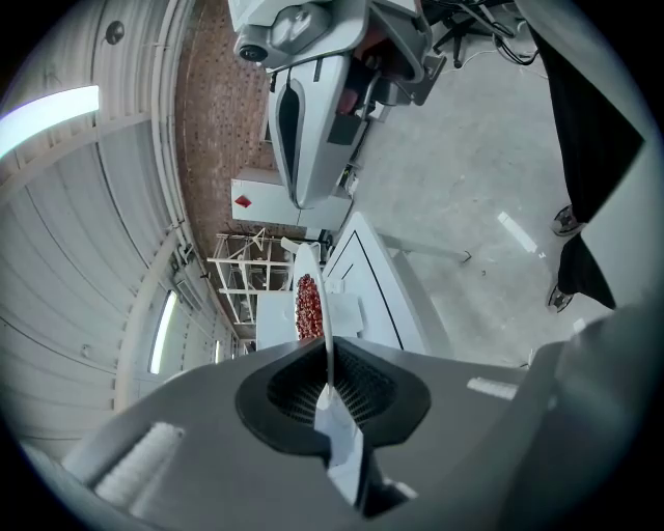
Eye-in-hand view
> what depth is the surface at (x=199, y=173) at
The camera is 1.65 meters from the surface at (x=199, y=173).
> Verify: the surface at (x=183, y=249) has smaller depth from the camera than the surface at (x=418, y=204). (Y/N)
N
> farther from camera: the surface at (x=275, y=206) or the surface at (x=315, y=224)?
The surface at (x=315, y=224).
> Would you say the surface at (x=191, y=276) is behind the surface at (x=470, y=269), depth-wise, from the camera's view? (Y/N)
Y
